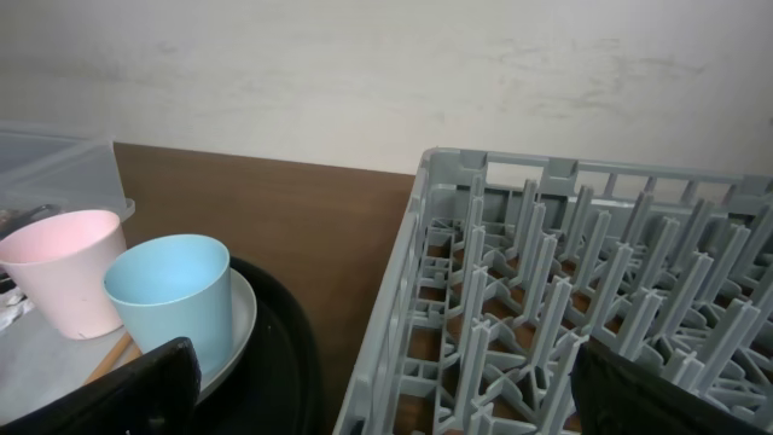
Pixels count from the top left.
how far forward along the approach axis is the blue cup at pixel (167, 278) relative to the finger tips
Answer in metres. Roughly 0.170 metres.
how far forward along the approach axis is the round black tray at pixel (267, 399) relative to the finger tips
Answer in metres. Roughly 0.121 metres.
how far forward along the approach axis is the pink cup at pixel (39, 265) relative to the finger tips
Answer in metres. Roughly 0.149 metres.
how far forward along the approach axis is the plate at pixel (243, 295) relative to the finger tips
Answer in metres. Roughly 0.206 metres.
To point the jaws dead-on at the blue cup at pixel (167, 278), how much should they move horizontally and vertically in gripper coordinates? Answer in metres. The sideways and vertical offset from the gripper's axis to the blue cup at pixel (167, 278) is 0.161 metres left and 0.090 metres down.
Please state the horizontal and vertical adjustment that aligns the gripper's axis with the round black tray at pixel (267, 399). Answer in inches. Move the gripper 3.2 inches left and 6.2 inches down.
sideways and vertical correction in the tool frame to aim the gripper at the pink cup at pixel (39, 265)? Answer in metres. The alignment correction needed for the pink cup at pixel (39, 265) in the tool frame is 0.231 metres left and 0.066 metres down.
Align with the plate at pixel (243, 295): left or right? The answer is left.
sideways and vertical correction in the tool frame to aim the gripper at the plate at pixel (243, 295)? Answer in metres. The in-plane displacement from the gripper axis to the plate at pixel (243, 295) amounts to 0.122 metres left and 0.131 metres down.
